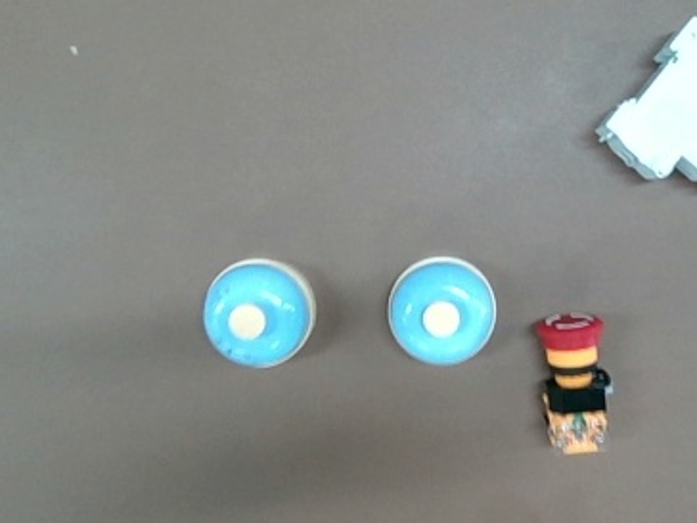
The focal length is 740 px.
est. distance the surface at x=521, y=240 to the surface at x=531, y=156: 0.049 m.
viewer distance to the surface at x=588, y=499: 0.438 m.
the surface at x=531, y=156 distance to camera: 0.428 m.
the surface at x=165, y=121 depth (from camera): 0.457 m.
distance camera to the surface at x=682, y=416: 0.425 m.
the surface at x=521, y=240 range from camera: 0.432 m.
